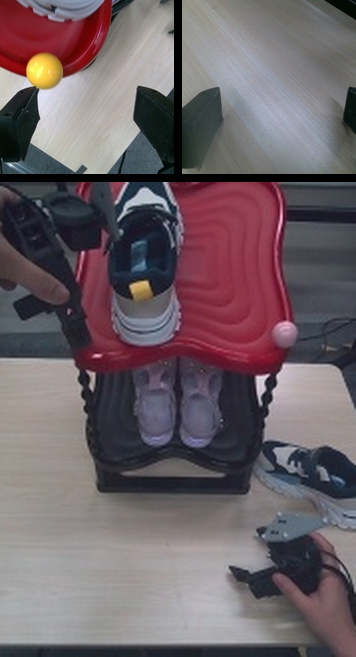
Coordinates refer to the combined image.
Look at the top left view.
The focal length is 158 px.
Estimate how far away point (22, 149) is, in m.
0.075
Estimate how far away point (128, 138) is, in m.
0.483
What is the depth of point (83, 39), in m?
0.157
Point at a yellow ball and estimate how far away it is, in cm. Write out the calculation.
Pixel: (44, 70)
Edge pixels: (26, 70), (62, 70)
Size in pixels = 62 - 26 = 36 px
Real size ≈ 3.0 cm
Depth = focal length · real size / size in pixels = 158 · 3.0 / 36 = 13.2 cm
